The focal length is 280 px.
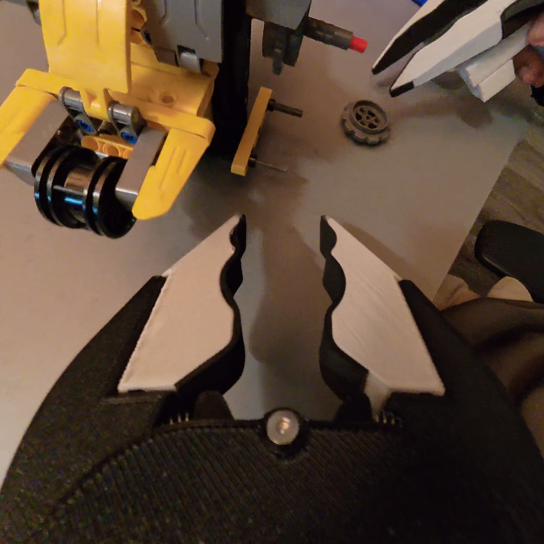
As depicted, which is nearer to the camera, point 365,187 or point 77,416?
point 77,416

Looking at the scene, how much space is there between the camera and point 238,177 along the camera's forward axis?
0.184 m

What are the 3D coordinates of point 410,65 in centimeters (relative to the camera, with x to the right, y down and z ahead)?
(9.5, -14.2, 17.4)

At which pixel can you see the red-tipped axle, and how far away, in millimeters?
(356,44), 110 millimeters

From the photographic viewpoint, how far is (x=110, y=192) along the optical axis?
0.317 ft

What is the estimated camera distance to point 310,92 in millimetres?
217

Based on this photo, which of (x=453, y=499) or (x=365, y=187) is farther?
(x=365, y=187)

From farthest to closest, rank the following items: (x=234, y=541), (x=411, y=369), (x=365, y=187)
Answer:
(x=365, y=187) → (x=411, y=369) → (x=234, y=541)

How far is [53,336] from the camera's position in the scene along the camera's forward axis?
0.144 m

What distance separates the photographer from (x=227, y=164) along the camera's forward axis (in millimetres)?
186

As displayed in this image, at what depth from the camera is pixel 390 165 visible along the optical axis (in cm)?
20.7

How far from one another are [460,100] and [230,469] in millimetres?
331

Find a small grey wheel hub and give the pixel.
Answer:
(365,122)

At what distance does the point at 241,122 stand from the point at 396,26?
0.242 m

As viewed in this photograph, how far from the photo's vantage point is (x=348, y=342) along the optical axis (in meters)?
0.074

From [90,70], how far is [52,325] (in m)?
0.117

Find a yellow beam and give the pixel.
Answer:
(252, 132)

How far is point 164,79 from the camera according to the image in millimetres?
108

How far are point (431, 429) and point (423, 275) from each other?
0.147 m

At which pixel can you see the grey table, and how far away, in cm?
(44, 313), 14.6 cm

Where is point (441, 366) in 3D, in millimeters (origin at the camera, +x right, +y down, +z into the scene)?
(41, 22, 67)
